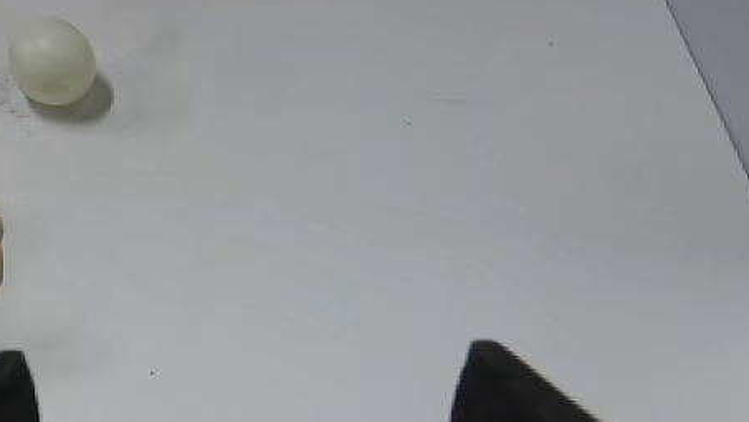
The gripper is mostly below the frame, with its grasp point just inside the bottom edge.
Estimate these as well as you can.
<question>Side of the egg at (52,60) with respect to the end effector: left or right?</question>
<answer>Left, no doubt.</answer>
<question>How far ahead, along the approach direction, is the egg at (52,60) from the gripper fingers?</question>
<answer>0.350 m in the pointing direction.</answer>
